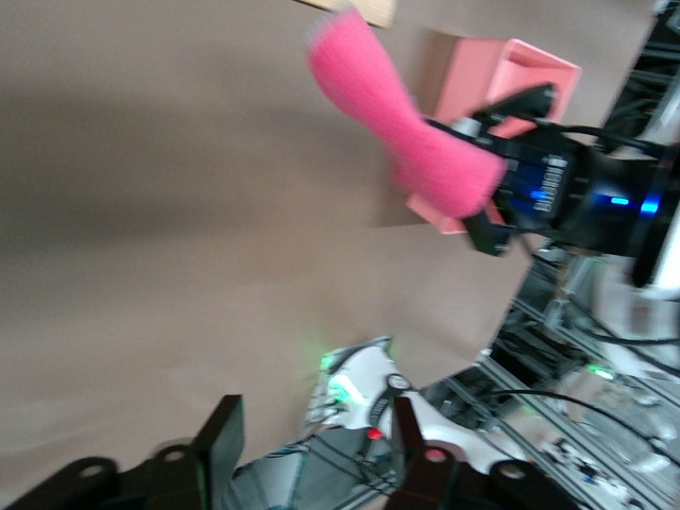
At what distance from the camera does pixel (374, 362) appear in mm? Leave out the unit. 823
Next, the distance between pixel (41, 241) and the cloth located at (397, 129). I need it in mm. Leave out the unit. 378
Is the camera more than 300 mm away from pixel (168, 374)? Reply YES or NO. YES
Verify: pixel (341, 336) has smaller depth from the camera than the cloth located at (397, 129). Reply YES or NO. NO
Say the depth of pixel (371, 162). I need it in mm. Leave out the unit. 620
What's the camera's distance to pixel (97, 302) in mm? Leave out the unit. 476
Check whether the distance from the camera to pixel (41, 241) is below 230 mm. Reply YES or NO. NO
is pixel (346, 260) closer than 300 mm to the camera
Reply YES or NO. NO
